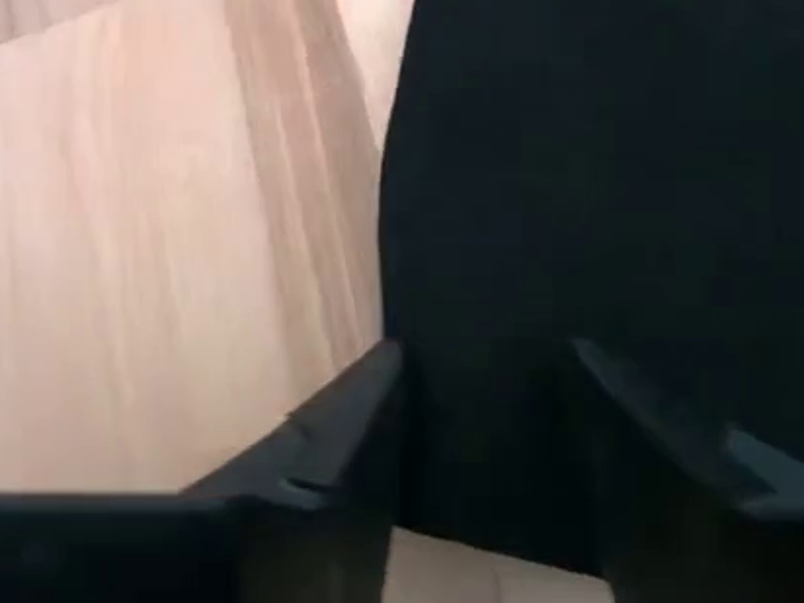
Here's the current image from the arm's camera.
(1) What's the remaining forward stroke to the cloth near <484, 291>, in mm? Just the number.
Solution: 5
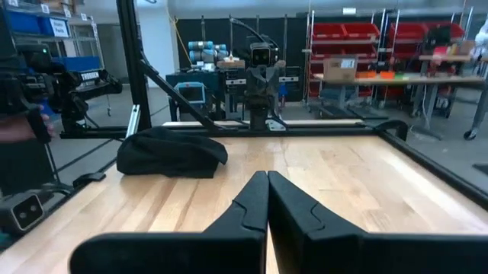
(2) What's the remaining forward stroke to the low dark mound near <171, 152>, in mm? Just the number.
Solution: 380
